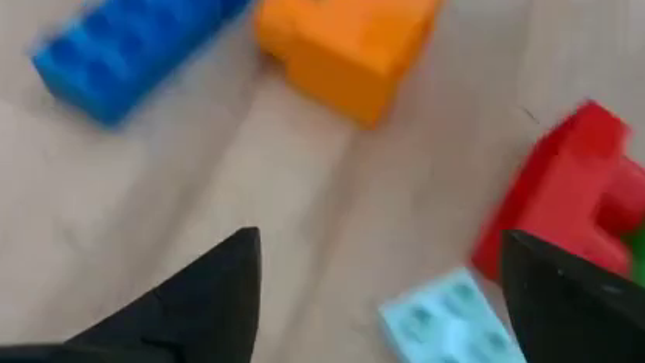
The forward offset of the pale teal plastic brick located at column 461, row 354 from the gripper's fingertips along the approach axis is 22 millimetres.
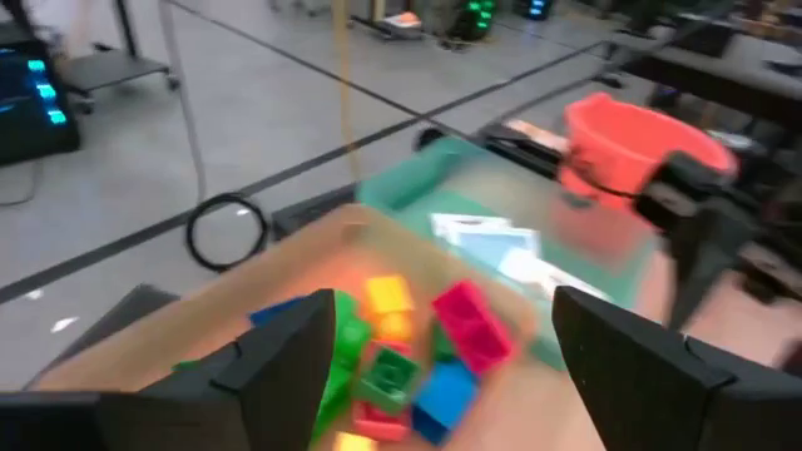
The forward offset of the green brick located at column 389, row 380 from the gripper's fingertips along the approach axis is 116 millimetres.
